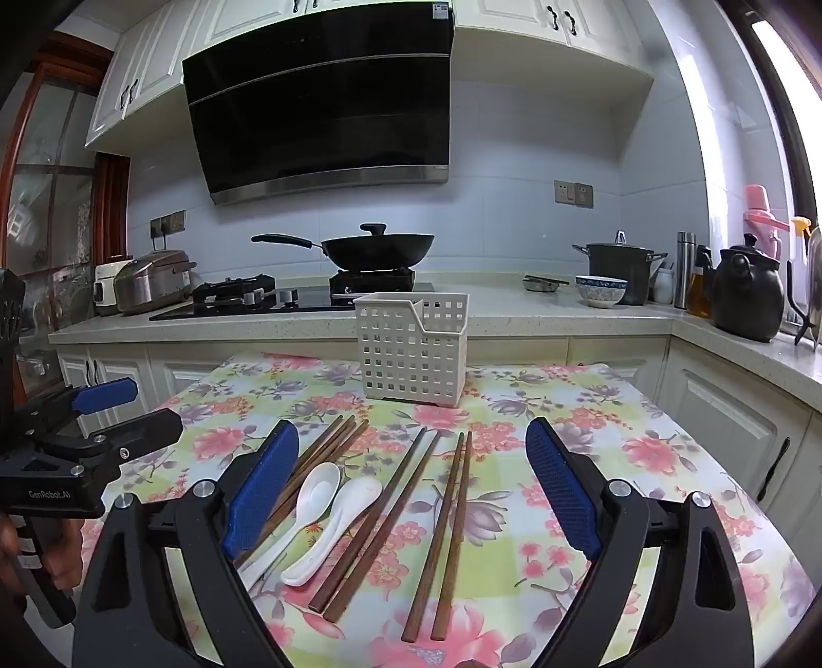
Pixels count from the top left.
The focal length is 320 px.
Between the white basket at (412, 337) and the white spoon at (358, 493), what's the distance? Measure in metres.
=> roughly 0.223 m
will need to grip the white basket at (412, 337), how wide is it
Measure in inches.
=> 5.9 in
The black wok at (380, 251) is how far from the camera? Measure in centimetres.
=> It's roughly 73.4 cm from the lens.
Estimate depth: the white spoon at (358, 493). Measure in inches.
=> Maybe 9.8 in.
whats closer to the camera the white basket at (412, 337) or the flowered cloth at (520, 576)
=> That would be the flowered cloth.
